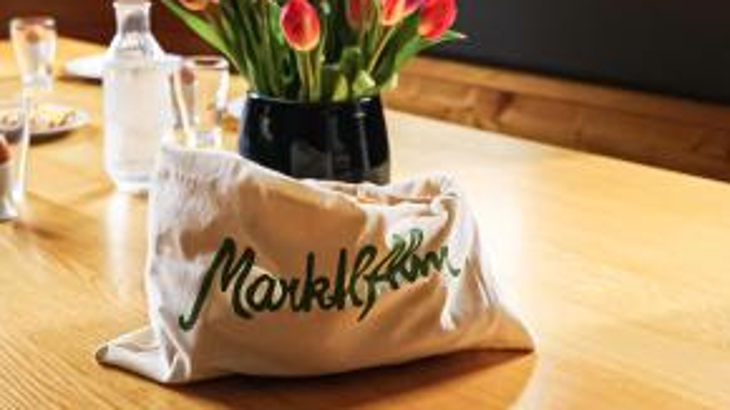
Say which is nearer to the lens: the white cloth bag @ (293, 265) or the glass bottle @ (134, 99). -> the white cloth bag
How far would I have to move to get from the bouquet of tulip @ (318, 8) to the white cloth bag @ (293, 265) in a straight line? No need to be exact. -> 1 foot
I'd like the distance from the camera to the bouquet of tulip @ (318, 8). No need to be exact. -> 5 feet
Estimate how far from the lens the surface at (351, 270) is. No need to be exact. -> 4 feet
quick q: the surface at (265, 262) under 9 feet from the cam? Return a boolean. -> true
